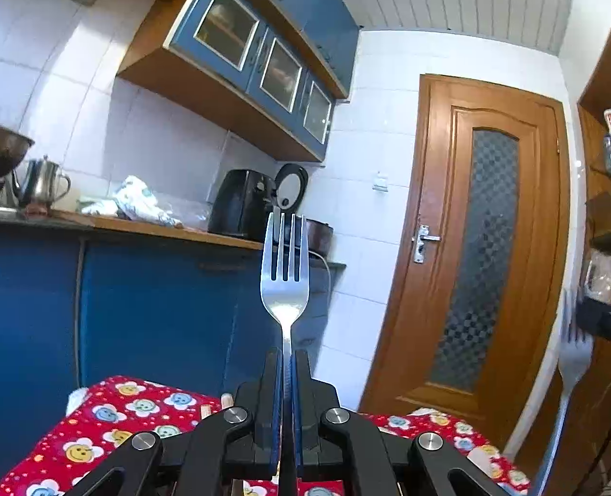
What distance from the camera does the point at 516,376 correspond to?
3.482 ft

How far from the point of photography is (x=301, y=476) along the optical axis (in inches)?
2.35

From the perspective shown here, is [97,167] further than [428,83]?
No

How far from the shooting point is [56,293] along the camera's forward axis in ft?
1.185

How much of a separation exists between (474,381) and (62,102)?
2.000 meters

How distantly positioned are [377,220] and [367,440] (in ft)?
4.772

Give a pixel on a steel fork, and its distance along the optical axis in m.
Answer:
[286, 296], 0.139 m

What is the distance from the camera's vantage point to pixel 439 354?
4.069ft

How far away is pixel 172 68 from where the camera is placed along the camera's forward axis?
761 millimetres

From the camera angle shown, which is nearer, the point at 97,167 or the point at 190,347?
the point at 190,347

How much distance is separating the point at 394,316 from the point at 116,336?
1.190 meters

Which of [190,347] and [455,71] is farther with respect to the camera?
[455,71]

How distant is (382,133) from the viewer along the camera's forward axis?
58.72 inches

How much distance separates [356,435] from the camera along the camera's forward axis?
66mm

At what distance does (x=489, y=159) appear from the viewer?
122.8 cm

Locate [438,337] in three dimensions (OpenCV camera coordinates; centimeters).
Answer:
(62.7, 40.4, 125.0)

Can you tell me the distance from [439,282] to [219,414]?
1.371 metres

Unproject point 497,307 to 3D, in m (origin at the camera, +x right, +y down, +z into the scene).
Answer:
(0.899, 0.249, 1.158)
